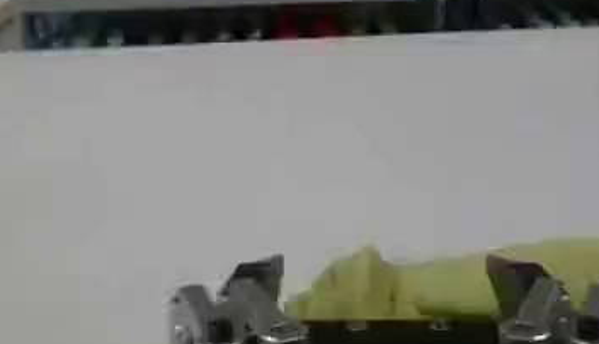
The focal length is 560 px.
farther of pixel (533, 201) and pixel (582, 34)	Pixel (582, 34)
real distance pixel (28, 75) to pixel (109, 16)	30.1in
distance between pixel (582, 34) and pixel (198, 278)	19.4in
